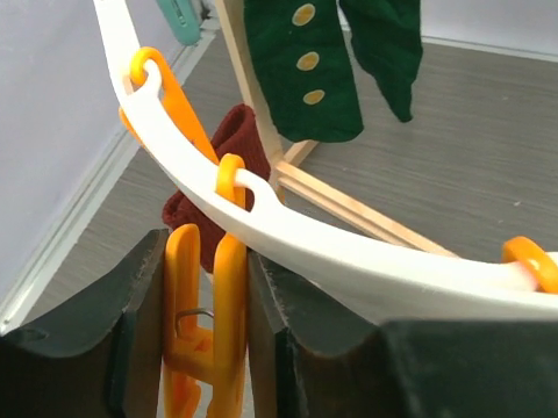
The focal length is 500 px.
What's the horizontal offset of the plain dark green sock @ (384, 2) from the tool tip in this view?
Options: 5.5 inches to the right | 5.5 inches to the left
5.5 inches to the right
What's the horizontal offset of the dark green snowman sock @ (301, 37) from the tool tip in this view?
Options: 3.0 inches to the left | 3.0 inches to the right
3.0 inches to the right
Along the gripper's pointing direction, would the dark green snowman sock @ (301, 37) lie beyond a 30 inches advance?
Options: No | Yes
No
Is the plain dark green sock @ (384, 2) beyond where the jaws end up after a 5 inches advance along their pointing direction?
Options: Yes | No
Yes
How far is it from the fingertips to the orange clip @ (201, 364)?
Options: 2.2 inches | 3.3 inches | 1.4 inches
1.4 inches
